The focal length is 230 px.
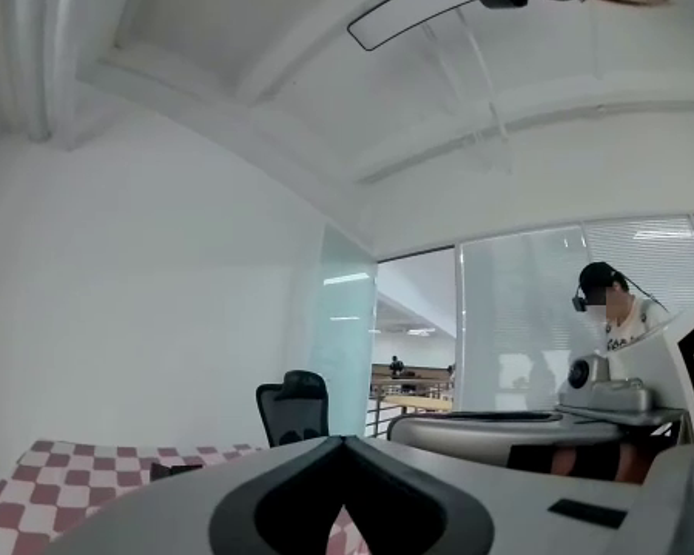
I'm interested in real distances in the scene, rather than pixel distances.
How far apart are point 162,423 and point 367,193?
3.105m

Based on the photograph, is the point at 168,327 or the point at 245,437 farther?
the point at 245,437

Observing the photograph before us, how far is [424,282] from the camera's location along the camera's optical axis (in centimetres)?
289.9

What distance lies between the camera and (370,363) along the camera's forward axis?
2326 mm

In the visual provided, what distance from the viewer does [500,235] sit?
6.325ft

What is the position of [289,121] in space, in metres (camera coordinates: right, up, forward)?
(-0.575, 1.638, 2.232)

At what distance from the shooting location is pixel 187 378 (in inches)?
42.78

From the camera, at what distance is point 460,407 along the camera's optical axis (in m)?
1.625

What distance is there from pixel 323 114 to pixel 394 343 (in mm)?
3391

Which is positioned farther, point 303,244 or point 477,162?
point 477,162

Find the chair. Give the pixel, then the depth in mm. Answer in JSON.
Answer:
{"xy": [296, 404], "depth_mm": 1230}

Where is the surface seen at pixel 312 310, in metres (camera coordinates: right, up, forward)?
(-0.286, -0.269, 1.887)

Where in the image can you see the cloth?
[50,483]

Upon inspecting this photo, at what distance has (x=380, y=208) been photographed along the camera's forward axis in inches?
111.08

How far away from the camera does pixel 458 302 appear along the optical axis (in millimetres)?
1965

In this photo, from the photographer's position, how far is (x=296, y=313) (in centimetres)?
177.6

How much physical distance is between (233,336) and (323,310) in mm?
803

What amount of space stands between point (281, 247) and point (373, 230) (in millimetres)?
1317
